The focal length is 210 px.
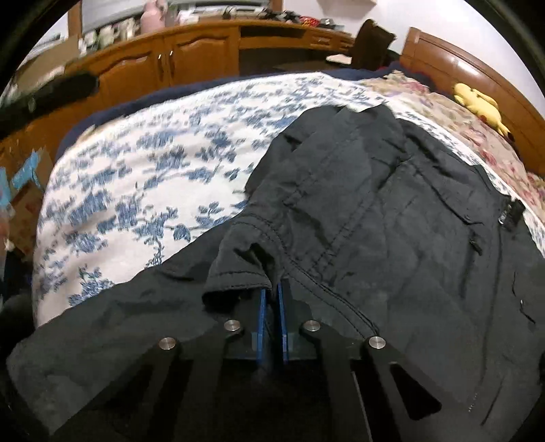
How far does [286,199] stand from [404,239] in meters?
0.107

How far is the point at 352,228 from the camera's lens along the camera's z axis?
147 mm

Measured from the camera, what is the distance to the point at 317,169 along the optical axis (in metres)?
0.157

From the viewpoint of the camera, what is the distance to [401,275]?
138 mm

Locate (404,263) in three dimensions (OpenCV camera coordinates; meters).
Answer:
(0.106, 0.025, 0.143)

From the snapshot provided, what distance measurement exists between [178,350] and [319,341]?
0.164 ft

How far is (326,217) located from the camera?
0.146 meters

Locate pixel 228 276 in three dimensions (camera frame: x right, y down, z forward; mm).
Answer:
(-22, 22, 103)

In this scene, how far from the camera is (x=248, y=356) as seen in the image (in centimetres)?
6.1

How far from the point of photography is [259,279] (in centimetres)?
10.3

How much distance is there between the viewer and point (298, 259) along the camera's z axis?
0.135m

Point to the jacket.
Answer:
(392, 221)

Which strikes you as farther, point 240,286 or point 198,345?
point 240,286

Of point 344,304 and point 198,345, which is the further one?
point 344,304

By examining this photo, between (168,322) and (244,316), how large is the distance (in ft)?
0.194

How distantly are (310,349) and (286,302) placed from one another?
29mm

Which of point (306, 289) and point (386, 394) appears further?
point (306, 289)

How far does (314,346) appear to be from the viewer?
67mm
